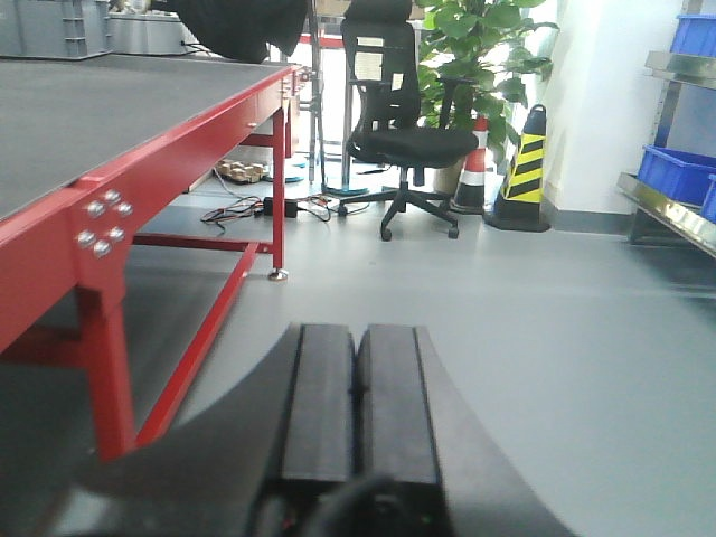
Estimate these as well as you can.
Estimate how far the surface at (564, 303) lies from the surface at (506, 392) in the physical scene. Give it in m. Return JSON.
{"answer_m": 0.660}
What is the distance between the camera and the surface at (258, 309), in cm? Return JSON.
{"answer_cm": 198.4}
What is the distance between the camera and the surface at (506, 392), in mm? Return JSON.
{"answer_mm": 1591}
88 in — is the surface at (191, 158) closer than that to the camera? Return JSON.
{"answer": true}
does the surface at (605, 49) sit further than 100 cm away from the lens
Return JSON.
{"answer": true}
